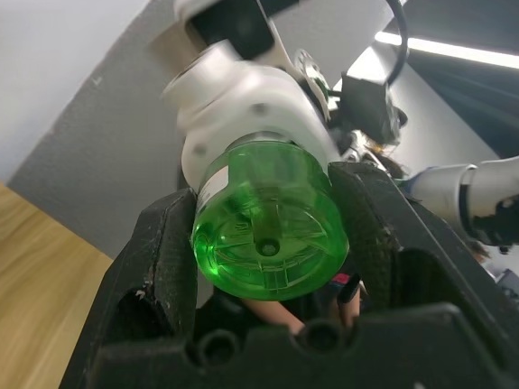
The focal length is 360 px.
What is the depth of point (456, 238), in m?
0.065
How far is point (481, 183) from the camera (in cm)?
28.5
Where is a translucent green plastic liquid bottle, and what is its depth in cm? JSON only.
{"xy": [269, 221], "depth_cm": 9.6}
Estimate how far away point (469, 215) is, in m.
0.288
